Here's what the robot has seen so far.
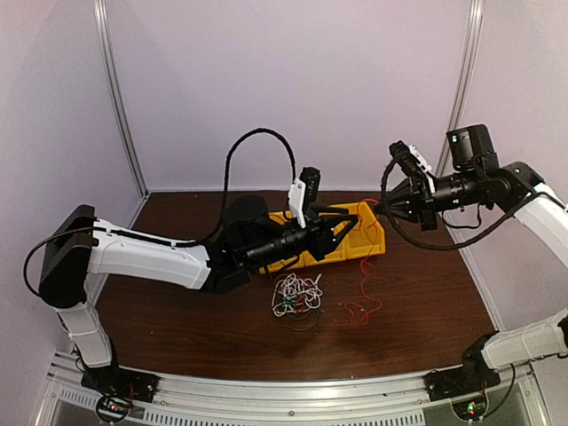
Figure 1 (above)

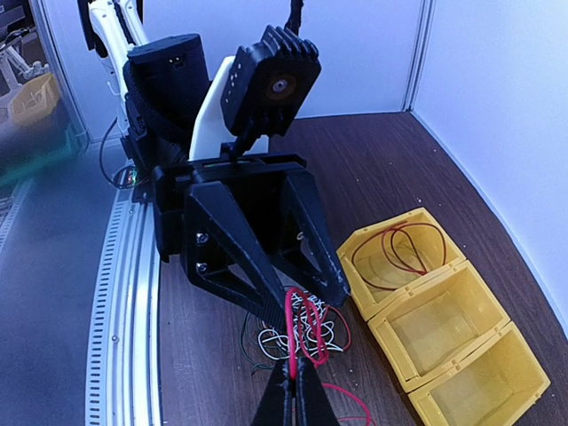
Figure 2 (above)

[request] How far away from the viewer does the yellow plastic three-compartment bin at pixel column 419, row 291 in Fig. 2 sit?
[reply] 37.5 centimeters
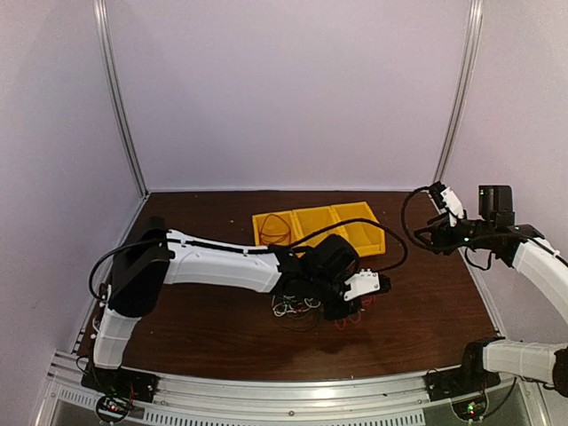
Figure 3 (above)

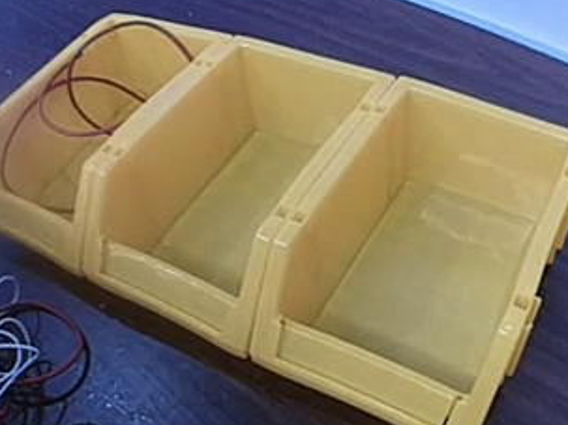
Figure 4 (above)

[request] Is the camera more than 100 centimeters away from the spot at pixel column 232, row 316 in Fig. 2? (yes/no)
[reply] no
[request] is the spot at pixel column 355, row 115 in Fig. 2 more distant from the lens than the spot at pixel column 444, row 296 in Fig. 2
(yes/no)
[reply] yes
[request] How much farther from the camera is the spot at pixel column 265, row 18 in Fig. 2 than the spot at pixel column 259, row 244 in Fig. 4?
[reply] 33.8 centimeters
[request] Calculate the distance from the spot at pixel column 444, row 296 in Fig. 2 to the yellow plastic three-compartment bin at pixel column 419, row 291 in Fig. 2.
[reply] 11.3 centimeters
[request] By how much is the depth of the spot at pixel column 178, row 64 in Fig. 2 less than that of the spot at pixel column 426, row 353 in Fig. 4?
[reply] 14.7 centimeters
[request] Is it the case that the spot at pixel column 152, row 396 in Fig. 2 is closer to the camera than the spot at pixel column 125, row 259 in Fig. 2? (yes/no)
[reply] yes
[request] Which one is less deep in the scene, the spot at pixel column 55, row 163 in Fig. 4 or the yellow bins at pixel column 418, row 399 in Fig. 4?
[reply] the yellow bins at pixel column 418, row 399 in Fig. 4
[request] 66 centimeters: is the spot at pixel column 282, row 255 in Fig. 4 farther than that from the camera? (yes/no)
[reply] no
